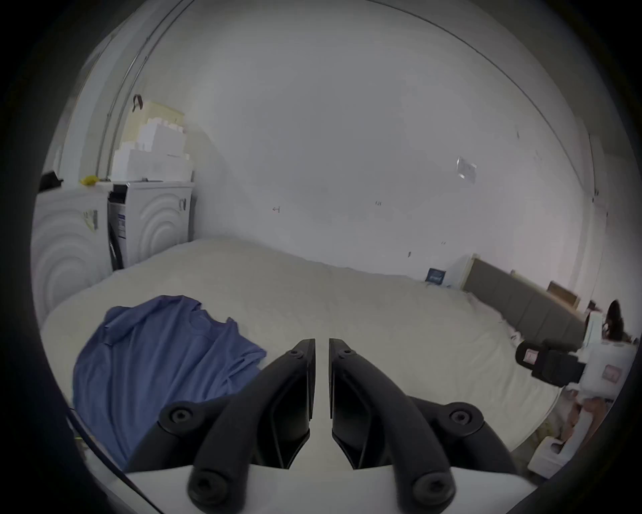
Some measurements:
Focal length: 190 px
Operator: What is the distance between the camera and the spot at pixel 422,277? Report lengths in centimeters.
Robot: approximately 135.6 centimeters
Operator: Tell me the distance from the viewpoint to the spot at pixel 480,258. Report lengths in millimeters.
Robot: approximately 1219 millimeters
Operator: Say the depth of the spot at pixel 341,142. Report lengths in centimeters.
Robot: approximately 108.0 centimeters
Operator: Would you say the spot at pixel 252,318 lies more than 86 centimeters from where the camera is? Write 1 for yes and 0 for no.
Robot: 0
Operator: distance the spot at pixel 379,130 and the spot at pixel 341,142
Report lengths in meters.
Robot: approximately 0.281 meters
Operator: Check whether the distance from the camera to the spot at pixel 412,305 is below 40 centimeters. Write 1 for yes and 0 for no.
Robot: 0
